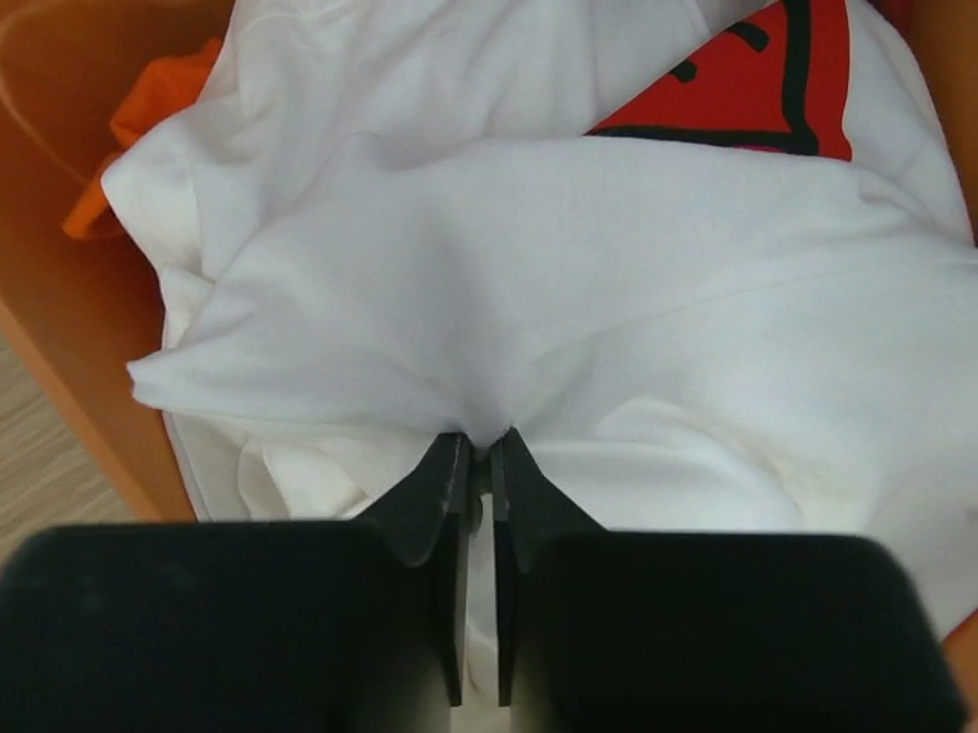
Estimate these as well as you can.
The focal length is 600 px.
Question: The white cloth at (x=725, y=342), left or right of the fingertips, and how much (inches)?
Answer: right: 2.3

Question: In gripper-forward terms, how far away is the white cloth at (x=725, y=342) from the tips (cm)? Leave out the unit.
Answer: 1.5

